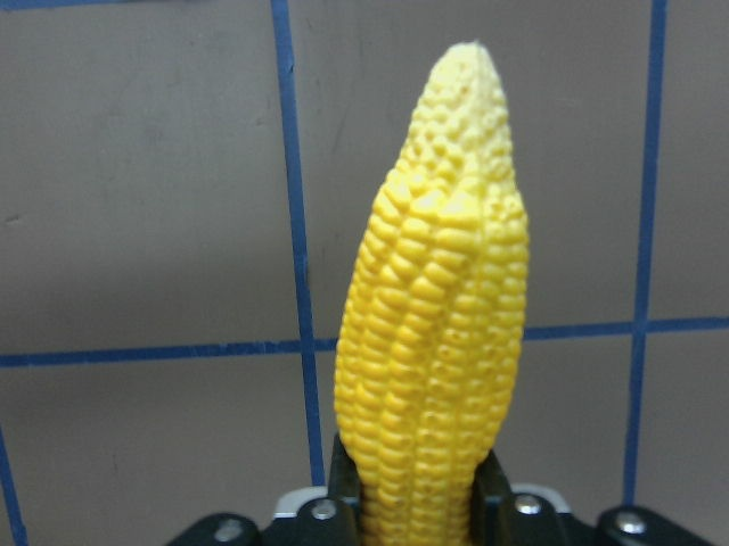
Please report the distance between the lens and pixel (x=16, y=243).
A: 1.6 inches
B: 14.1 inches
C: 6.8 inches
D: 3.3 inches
B
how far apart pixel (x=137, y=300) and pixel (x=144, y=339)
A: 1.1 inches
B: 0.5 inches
A
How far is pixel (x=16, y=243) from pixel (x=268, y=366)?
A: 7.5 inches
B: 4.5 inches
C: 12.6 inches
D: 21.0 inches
A
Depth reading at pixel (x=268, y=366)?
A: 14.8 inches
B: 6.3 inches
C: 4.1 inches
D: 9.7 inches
A
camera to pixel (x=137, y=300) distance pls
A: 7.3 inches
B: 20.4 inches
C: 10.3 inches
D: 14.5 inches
D
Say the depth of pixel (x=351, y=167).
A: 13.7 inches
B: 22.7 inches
A
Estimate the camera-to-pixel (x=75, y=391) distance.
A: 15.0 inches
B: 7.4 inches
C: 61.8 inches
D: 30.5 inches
A
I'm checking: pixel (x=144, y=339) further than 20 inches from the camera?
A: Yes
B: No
B
